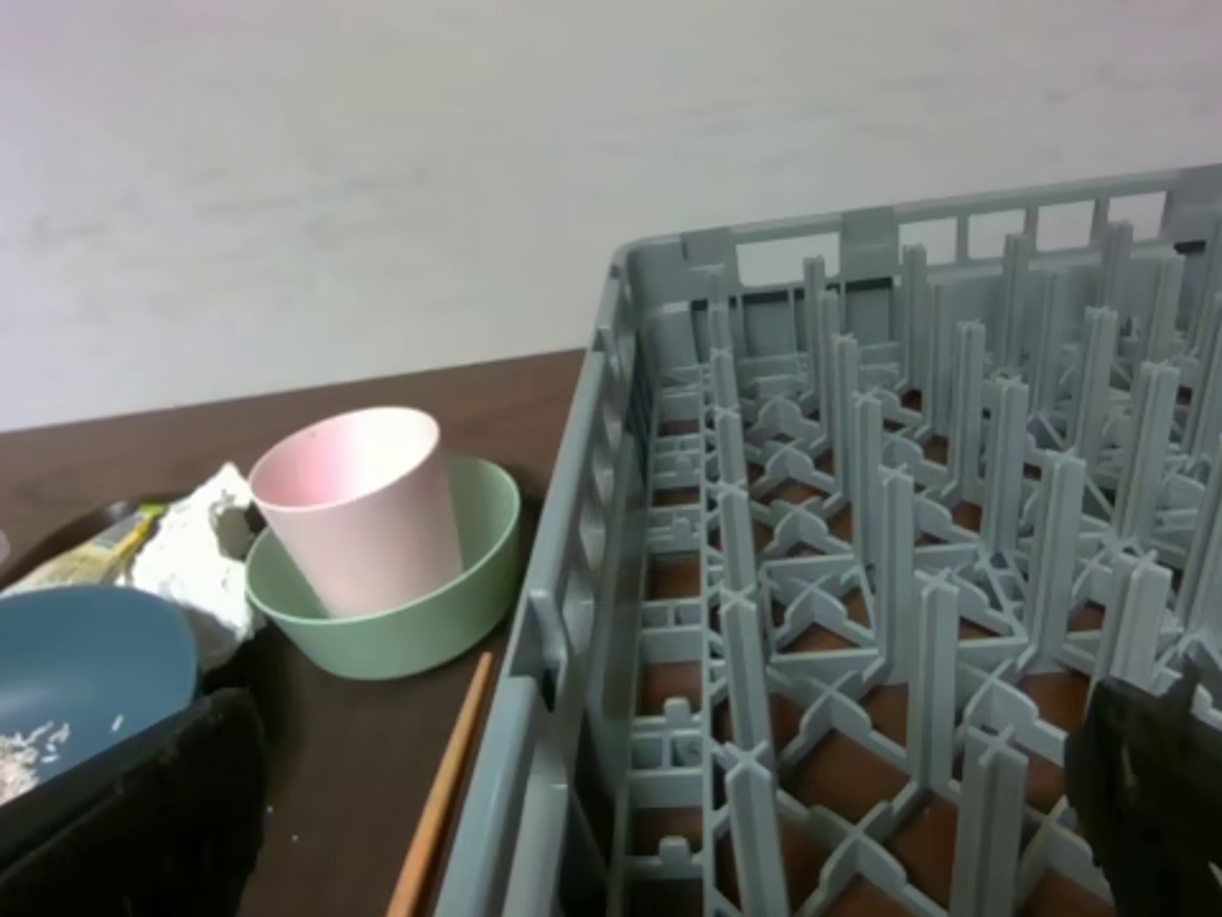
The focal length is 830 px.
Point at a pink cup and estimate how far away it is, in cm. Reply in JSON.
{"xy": [375, 508], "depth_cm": 30.2}
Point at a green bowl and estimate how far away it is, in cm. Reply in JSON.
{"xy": [388, 645], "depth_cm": 31.8}
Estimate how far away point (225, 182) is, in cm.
56.4
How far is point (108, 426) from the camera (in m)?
0.634
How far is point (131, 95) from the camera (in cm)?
53.6
